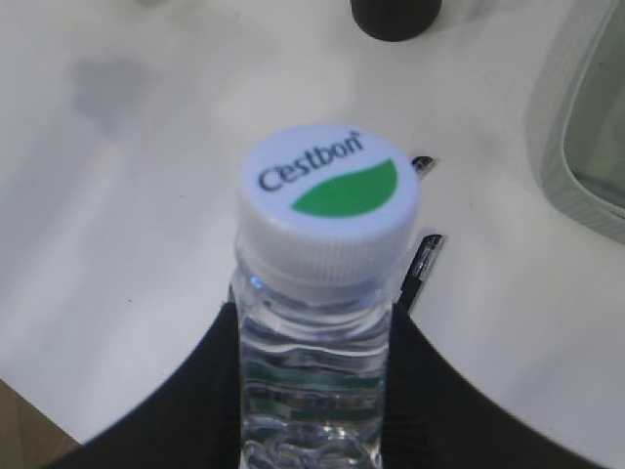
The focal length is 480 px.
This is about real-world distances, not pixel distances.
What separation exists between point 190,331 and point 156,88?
0.229 meters

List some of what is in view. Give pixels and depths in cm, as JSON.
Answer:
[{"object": "pen holder", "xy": [395, 18], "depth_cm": 38.9}]

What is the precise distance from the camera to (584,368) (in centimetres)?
34.4

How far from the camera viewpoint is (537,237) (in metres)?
0.368

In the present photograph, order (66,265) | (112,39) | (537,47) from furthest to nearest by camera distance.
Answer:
(112,39) > (66,265) > (537,47)

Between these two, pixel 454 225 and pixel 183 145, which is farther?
pixel 183 145

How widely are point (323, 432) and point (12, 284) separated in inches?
17.33

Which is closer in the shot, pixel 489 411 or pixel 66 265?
pixel 489 411

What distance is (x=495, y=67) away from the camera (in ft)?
1.319

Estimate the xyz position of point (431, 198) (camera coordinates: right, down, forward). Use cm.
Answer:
(9.5, -1.5, 38.9)

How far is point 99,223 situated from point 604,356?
42.3 centimetres

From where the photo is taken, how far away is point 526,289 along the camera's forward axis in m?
0.362

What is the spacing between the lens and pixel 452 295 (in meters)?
0.370

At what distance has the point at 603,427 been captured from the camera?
33.4 cm

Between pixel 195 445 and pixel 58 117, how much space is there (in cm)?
48.7

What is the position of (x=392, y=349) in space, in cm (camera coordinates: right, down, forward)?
(1.5, 2.5, 9.2)

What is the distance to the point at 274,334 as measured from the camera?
0.100 m

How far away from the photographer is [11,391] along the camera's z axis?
0.427 meters
